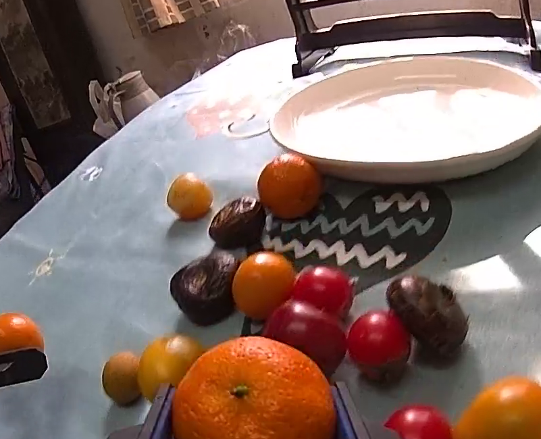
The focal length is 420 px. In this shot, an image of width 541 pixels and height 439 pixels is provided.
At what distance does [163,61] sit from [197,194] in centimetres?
137.3

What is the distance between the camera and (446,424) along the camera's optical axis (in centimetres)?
13.1

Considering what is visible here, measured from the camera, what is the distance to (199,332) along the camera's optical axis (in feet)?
0.784

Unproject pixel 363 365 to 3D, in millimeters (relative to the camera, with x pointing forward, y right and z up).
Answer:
(169, 41, -62)

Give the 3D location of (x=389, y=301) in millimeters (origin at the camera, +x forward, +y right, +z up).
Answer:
(178, 53, -35)

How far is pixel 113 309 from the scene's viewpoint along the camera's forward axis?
0.931ft

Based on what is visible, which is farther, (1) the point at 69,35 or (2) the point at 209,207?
(1) the point at 69,35

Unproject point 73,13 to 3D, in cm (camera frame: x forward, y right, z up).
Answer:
(146.1, -79.9, 90.2)

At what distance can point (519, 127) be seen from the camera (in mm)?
309

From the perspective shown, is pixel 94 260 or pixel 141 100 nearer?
pixel 94 260

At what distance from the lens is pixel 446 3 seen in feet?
3.281

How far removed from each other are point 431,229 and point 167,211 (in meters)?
0.234

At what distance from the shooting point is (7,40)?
59.42 inches

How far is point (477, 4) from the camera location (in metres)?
0.958

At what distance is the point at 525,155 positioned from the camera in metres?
0.280

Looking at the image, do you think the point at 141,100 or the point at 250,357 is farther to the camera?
the point at 141,100

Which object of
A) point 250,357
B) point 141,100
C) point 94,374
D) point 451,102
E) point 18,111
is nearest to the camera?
point 250,357

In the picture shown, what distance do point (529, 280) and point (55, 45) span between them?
1.756 m

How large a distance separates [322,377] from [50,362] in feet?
0.783

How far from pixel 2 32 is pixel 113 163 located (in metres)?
1.625

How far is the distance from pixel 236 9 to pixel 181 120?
94.1 centimetres

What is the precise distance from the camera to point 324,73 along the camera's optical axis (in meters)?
0.569

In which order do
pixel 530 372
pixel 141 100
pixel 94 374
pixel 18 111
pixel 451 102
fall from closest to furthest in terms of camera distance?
pixel 530 372 → pixel 94 374 → pixel 451 102 → pixel 141 100 → pixel 18 111
